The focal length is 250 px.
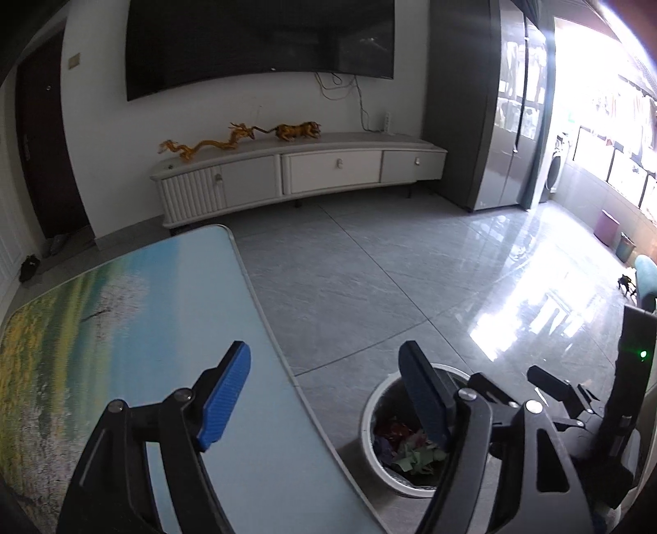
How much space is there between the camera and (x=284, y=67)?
0.989 m

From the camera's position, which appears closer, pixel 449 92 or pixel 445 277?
pixel 445 277

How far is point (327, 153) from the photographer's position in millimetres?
1204

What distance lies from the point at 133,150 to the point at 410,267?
1545 mm

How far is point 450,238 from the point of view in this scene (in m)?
1.265

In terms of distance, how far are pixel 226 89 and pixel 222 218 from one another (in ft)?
2.454

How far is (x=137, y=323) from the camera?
0.760 ft

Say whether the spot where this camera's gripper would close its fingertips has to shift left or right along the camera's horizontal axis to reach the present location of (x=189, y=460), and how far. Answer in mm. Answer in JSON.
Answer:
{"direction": "left", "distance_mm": 35}

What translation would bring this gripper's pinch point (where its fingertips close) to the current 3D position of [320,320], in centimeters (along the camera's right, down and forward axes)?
(-1.6, 10.8, 69.9)

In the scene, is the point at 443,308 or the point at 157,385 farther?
the point at 443,308

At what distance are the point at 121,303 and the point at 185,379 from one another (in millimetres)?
166

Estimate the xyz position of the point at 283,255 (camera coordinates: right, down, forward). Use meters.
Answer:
(-0.181, -0.093, 1.091)

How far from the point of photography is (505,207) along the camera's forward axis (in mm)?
1761

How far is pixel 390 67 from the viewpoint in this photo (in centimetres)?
115.3

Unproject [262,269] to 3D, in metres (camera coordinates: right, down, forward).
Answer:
(-0.256, -0.030, 1.016)

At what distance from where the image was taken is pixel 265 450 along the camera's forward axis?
0.497 ft

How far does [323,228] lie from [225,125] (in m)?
0.793

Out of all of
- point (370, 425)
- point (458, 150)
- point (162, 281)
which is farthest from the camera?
point (458, 150)

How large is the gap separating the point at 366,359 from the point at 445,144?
1616 millimetres

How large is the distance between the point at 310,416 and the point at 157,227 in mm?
1547

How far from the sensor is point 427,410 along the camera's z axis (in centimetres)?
7.8

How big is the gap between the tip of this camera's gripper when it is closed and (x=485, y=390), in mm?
120

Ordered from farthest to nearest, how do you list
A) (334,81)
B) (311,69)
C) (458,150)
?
(458,150) → (334,81) → (311,69)

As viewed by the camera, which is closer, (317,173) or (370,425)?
(370,425)

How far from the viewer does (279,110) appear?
1186 mm

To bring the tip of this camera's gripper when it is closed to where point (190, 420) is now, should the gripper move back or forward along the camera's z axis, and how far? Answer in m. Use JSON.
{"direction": "back", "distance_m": 0.067}

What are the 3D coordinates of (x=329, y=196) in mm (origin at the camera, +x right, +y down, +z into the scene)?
(32, -525, 1592)
